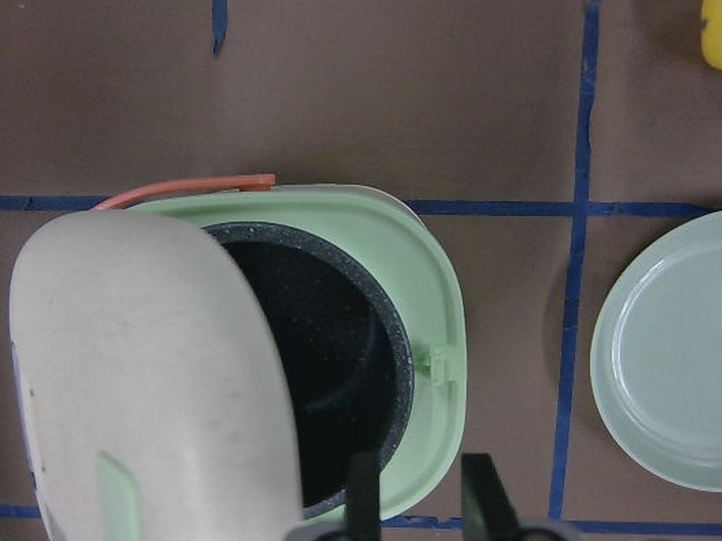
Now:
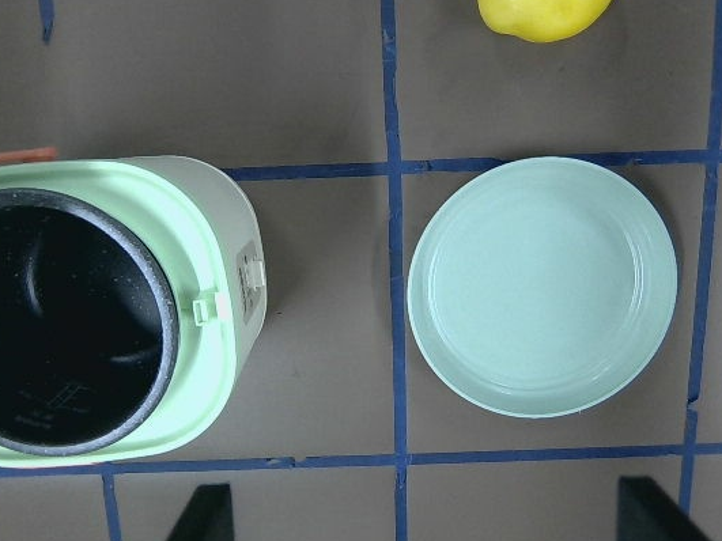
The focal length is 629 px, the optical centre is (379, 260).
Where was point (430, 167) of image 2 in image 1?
[619, 211]
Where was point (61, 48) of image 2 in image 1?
[232, 62]
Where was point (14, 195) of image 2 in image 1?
[251, 229]
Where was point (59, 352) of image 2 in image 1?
hidden
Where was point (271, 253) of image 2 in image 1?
hidden
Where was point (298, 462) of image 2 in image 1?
[441, 523]
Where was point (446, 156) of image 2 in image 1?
[638, 200]
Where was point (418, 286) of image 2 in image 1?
[602, 341]
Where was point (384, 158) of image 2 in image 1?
[569, 198]
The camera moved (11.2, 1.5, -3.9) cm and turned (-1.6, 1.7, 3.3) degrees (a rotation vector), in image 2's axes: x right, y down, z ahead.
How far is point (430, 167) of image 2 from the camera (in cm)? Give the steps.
In image 1: (619, 211)
Lens distortion: small
Without the rotation = (619, 211) rotated by (1.6, -1.7, -3.3) degrees = (595, 181)
Parallax in x = 595 − 430 = 165 px
Pixels from centre = 595 − 379 = 216 px
Depth = (focal length × move right − pixels from centre × move ahead) / parallax = (629 × 11.2 − 216 × (-3.9)) / 165 = (7044.8 − (-842.4)) / 165 = 7887.2 / 165 = 47.8 cm
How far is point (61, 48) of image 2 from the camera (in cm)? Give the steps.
In image 1: (232, 62)
Lens distortion: small
Without the rotation = (232, 62) rotated by (1.6, -1.7, -3.3) degrees = (199, 50)
Parallax in x = 199 − 61 = 138 px
Pixels from centre = 199 − 379 = -180 px
Depth = (focal length × move right − pixels from centre × move ahead) / parallax = (629 × 11.2 − (-180) × (-3.9)) / 138 = (7044.8 − 702) / 138 = 6342.8 / 138 = 46.0 cm
